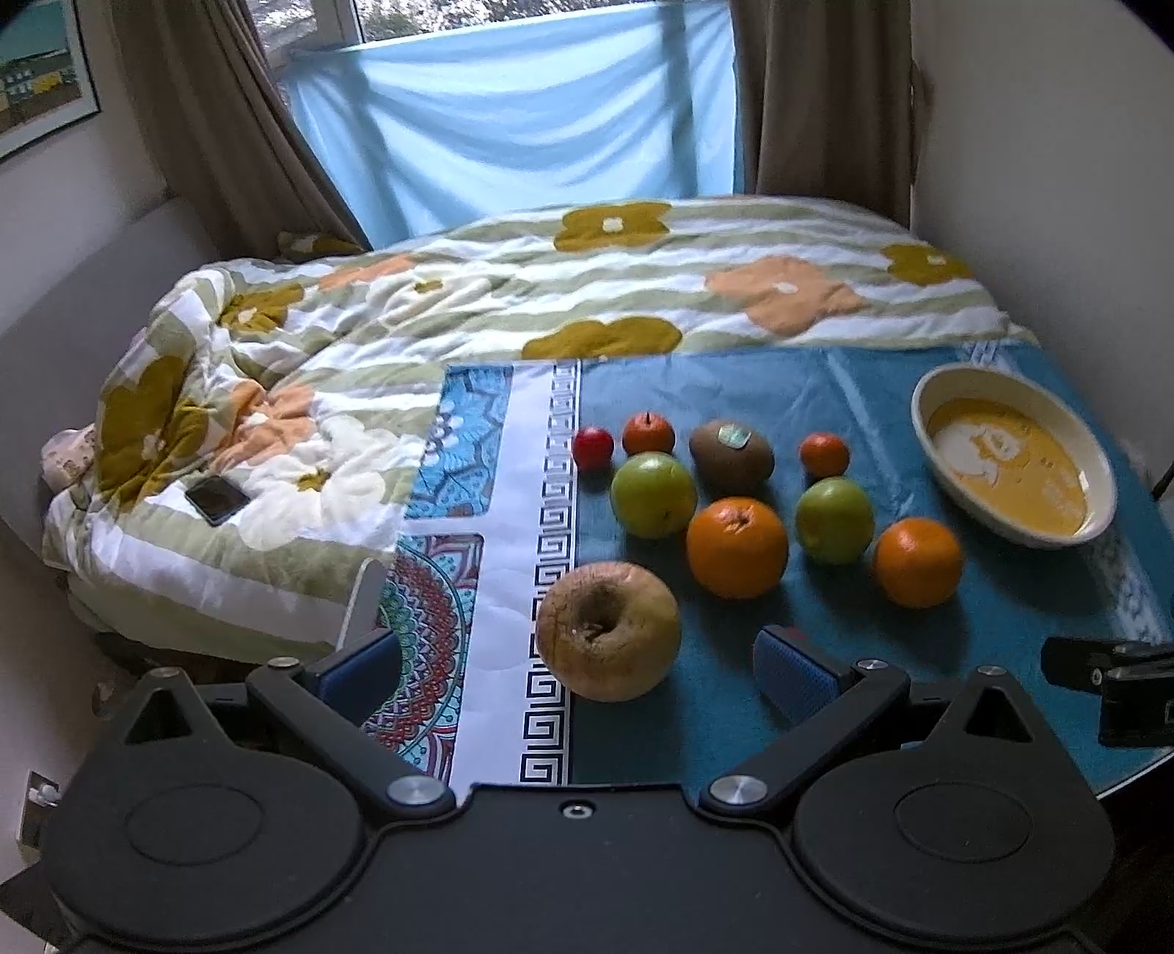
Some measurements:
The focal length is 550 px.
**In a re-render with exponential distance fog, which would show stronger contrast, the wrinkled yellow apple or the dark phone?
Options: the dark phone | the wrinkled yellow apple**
the wrinkled yellow apple

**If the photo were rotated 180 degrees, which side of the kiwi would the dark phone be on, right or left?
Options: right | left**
right

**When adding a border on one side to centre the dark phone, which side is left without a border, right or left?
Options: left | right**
right

